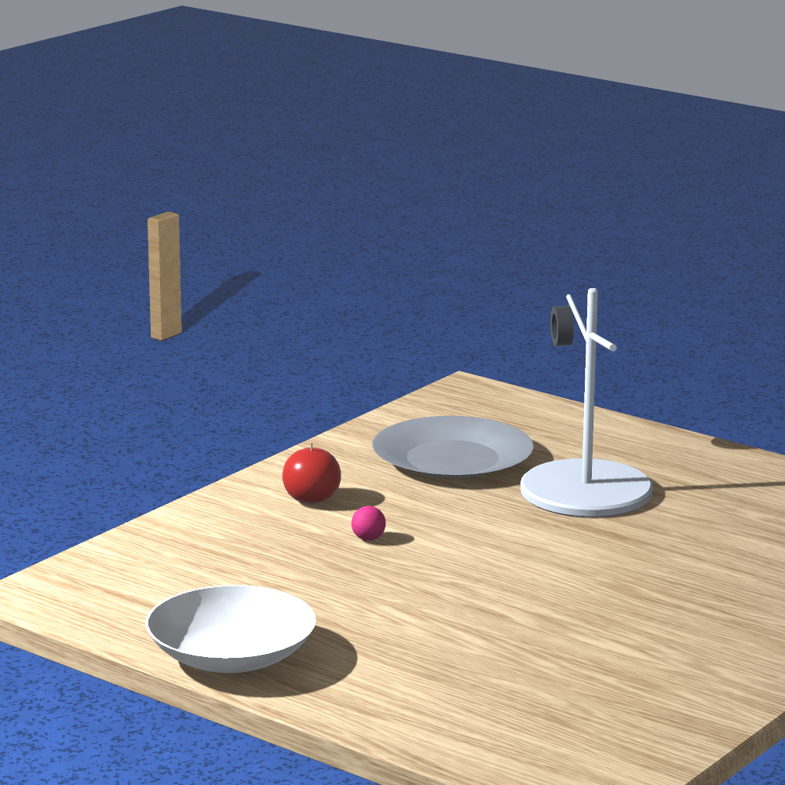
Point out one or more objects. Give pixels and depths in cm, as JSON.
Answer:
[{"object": "bowl", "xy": [230, 627], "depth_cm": 281.0}]

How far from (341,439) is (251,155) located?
4167mm

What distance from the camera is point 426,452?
3.292 m

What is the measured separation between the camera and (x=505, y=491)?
3.184 meters

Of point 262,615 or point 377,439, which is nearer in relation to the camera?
point 262,615

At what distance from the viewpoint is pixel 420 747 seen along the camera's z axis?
8.446 feet

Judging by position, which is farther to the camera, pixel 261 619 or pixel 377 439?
pixel 377 439

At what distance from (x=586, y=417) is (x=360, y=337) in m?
2.856

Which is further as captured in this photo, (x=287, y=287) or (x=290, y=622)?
(x=287, y=287)

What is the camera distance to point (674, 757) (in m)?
2.559

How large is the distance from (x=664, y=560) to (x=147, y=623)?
619 mm

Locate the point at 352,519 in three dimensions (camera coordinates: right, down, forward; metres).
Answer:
(-0.046, 0.145, 3.038)

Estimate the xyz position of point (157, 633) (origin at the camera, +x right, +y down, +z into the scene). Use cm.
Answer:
(-24.4, 25.0, 275.3)

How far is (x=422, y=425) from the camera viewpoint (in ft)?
10.976

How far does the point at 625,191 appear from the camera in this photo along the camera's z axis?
7108 mm

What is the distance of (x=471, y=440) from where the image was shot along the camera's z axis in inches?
131.01

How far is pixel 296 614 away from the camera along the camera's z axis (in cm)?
279.2

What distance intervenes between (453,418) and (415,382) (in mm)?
2342
